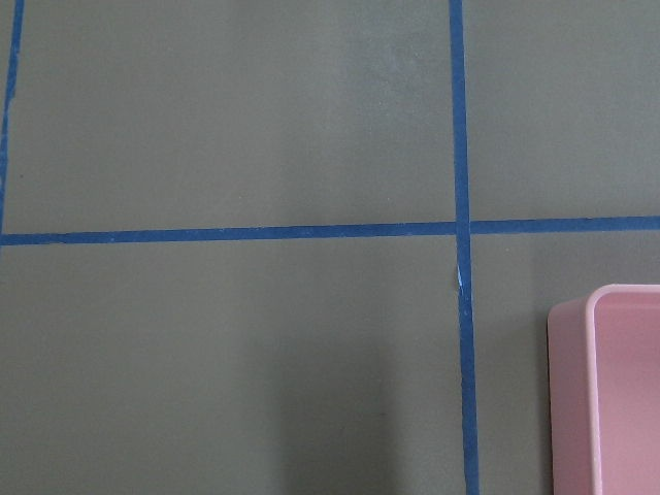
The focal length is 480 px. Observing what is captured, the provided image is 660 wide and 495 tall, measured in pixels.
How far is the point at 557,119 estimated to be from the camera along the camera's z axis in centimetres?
36.2

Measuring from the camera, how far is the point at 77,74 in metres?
0.428

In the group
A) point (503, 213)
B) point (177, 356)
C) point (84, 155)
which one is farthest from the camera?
point (84, 155)

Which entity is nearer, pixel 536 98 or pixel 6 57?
pixel 536 98

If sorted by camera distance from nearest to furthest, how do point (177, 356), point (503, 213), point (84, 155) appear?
point (503, 213) < point (177, 356) < point (84, 155)

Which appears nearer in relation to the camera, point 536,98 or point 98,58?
point 536,98

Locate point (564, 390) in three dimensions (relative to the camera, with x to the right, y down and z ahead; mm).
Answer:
(144, 89, 294)

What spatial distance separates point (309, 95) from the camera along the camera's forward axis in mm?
393

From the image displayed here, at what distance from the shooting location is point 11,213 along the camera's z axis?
42.2 centimetres

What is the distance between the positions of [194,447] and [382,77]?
1.080ft

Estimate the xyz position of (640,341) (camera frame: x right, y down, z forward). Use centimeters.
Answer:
(21.7, 6.7, 33.3)

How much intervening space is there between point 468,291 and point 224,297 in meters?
0.191

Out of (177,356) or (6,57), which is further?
(6,57)

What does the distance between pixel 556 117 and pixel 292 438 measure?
1.039 ft

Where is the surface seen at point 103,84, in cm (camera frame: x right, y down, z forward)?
(-20.2, -14.4, 42.3)

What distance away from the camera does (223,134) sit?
400 millimetres

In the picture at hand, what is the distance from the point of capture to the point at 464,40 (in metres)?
0.379

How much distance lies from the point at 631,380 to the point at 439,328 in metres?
0.135

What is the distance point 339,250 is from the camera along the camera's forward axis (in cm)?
37.5

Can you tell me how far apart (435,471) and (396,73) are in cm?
30.6

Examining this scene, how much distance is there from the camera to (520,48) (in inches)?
14.64

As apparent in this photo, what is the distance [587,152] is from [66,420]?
0.463m

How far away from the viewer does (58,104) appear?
0.427 meters
